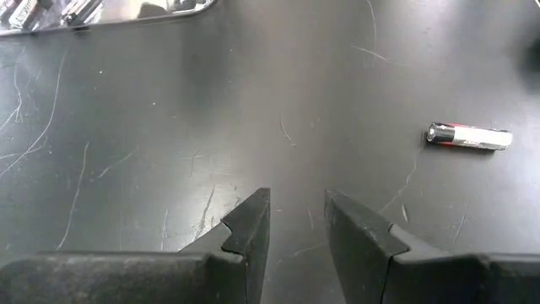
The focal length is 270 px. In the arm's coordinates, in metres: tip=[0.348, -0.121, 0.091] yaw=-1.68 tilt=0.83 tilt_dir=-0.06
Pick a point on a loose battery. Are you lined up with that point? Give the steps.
Loose battery: at (470, 136)
Spot straight below the gripper: (295, 241)
Error right in the image ~ 0.128 m
Error up in the image ~ 0.066 m
Image right, in the arm's axes = (cos(yaw), sin(yaw)) = (cos(-1.68), sin(-1.68)) = (-0.109, -0.994)
Image up, in the arm's axes = (-sin(yaw), cos(yaw)) = (0.994, -0.109)
Move = error right * image right + error up * image up = 0.128 * (-0.109, -0.994) + 0.066 * (0.994, -0.109) = (0.052, -0.134) m
Target = tip + move = (0.348, -0.121) + (0.052, -0.134) = (0.400, -0.255) m
Distance to move = sqrt(0.052**2 + (-0.134)**2) = 0.144 m
Lined up (within 0.02 m)? 0.144 >= 0.02, so no
